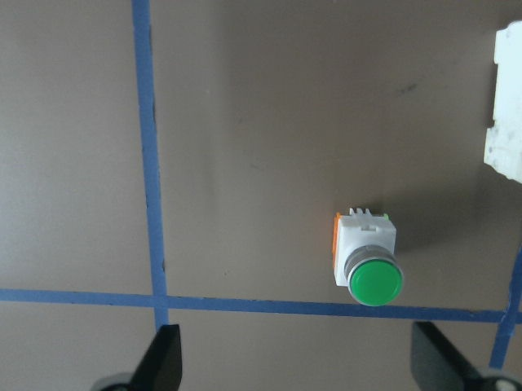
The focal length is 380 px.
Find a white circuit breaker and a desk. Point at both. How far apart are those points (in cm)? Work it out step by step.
White circuit breaker: at (508, 105), depth ≈ 20.2 cm
Desk: at (245, 147), depth ≈ 23.2 cm
Difference across the image ≈ 14.4 cm
Depth difference = 23.2 - 20.2 = 3.0 cm
Straight-line distance = sqrt(difference across the image^2 + depth difference^2) = sqrt(14.4^2 + 3.0^2) = 14.7 cm
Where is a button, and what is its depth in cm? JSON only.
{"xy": [371, 263], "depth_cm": 18.4}
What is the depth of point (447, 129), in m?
0.221
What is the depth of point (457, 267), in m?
0.246
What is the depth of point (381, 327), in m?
0.262
